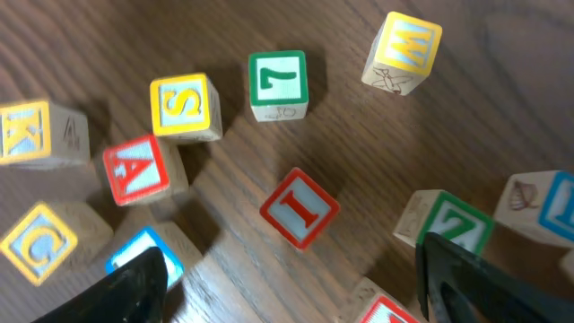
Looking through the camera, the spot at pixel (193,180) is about eighteen centimetres away.
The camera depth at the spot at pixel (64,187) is eighteen centimetres.
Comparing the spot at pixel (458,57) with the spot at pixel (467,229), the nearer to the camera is the spot at pixel (467,229).
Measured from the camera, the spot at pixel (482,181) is seventeen centimetres away.
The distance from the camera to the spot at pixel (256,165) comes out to eighteen centimetres.
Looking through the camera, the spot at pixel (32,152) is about fifteen centimetres away.
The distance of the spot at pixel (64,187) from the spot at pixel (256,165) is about twelve centimetres.
